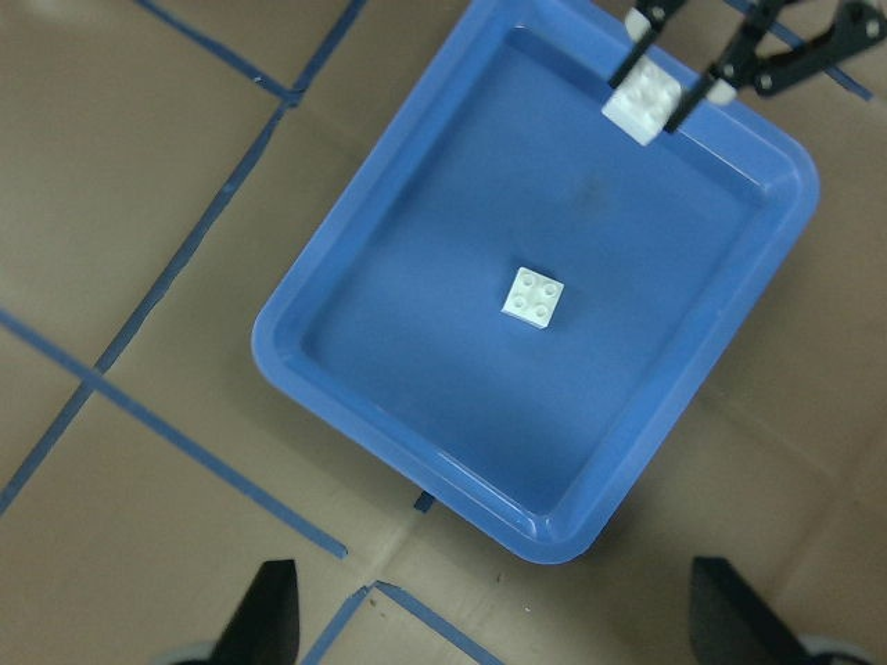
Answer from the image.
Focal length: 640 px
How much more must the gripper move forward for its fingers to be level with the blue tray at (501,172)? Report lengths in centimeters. About 31.5 cm
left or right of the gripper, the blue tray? Right
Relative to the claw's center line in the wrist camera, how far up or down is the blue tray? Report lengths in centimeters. Up 13.9 cm
